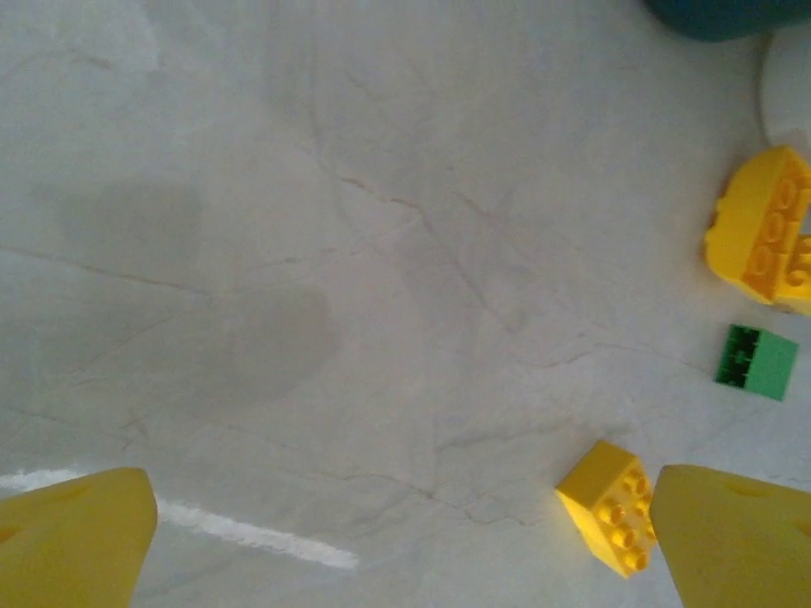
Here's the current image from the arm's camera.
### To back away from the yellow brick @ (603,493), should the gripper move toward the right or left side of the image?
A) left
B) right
A)

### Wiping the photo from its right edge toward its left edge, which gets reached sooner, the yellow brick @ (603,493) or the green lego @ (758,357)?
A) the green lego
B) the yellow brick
A)

